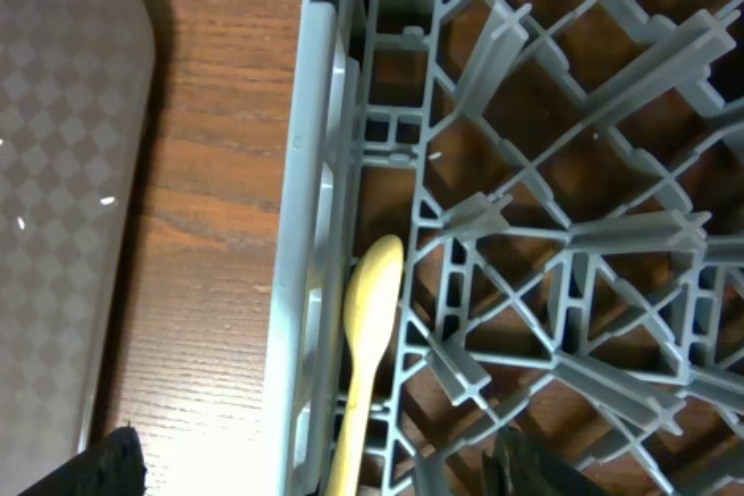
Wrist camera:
**Question:** How far off are the gripper fingertips from the pale yellow spoon located at <374, 286> (m)? No need to be exact.
**Answer:** 0.12m

